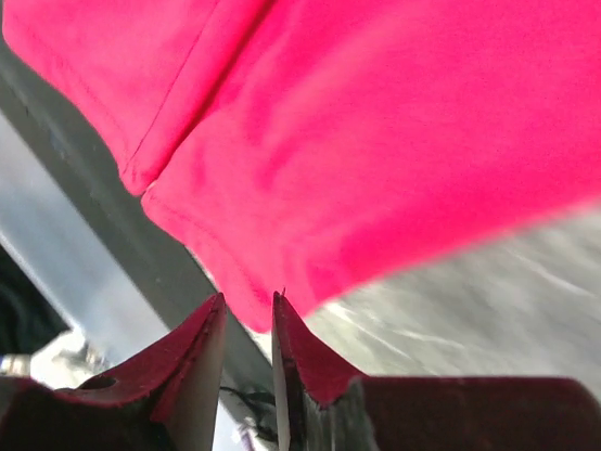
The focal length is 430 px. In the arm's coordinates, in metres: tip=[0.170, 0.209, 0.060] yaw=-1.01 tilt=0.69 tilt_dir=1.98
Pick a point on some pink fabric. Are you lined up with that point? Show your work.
Pink fabric: at (322, 140)
Where the gripper would land if lowered straight down: (323, 233)
Offset right in the image ≈ -0.004 m
Offset up in the image ≈ 0.041 m
Image right, in the arm's axes = (cos(yaw), sin(yaw)) = (cos(-1.01), sin(-1.01)) = (0.532, -0.847)
Image up, in the arm's axes = (-sin(yaw), cos(yaw)) = (0.847, 0.532)
Move = offset right · image right + offset up · image up = -0.004 · (0.532, -0.847) + 0.041 · (0.847, 0.532) = (0.033, 0.025) m
New position = tip + move = (0.170, 0.209) + (0.033, 0.025) = (0.203, 0.234) m
Distance to move = √(0.033² + 0.025²) = 0.041 m
Lined up (within 0.02 m)? 0.041 ≥ 0.02, so no
